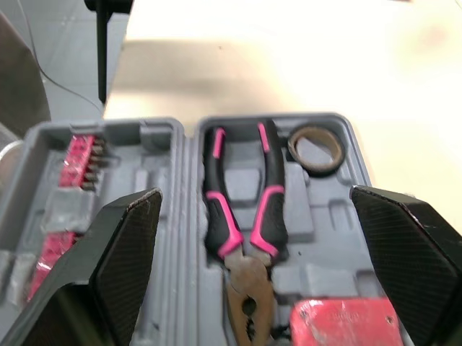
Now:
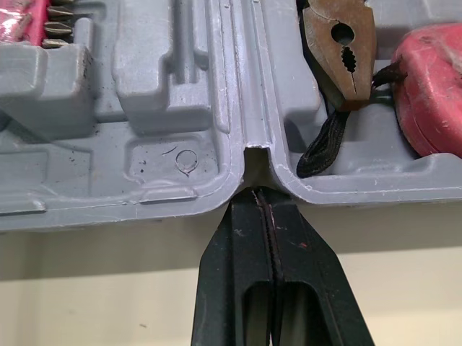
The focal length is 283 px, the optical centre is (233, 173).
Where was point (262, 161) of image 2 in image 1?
out of view
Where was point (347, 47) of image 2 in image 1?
[250, 318]
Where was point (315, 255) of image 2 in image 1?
on the gripper
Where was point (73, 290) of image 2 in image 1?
out of view
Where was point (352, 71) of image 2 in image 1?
[252, 340]
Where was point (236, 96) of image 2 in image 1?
out of view
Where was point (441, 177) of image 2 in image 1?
out of view
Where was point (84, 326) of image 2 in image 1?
out of view
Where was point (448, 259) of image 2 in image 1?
out of view
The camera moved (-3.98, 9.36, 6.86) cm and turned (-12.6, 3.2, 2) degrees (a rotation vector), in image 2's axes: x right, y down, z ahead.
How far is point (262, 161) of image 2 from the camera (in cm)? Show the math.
Same point in image 1: out of view, so can't triangulate
Estimated depth: about 9.0 cm
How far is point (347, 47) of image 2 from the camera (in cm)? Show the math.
Same point in image 1: (250, 318)
Lens distortion: small
Corrected for the turn = (250, 318) rotated by (12.6, -3.2, -2) degrees = (237, 246)
Shift in y = 246 - 47 = 199 px
Pixels from centre = 246 - 173 = 73 px
Depth = (focal length * move down - pixels from centre * move ahead) / shift = (283 * 9.36 - 73 * 6.86) / 199 = (2648.88 - 500.78) / 199 = 2148.1 / 199 = 10.8 cm
